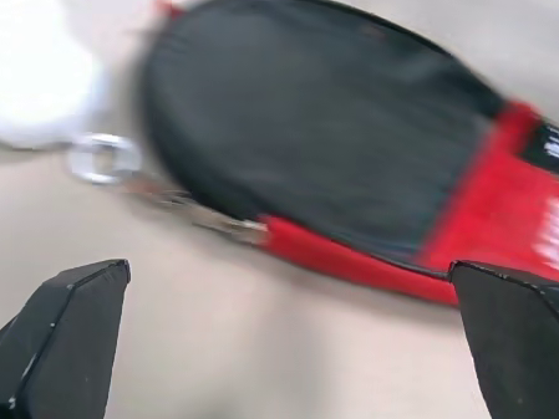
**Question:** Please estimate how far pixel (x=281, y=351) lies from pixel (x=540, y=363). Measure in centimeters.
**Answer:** Close to 8.9 centimeters.

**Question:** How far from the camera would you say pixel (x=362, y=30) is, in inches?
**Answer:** 10.5 inches or so.

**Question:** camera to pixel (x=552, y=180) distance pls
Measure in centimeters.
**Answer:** Maybe 20.5 centimeters.

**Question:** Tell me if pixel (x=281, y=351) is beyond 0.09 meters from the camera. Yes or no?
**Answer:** yes

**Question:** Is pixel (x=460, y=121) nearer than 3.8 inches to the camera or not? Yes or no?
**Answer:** no

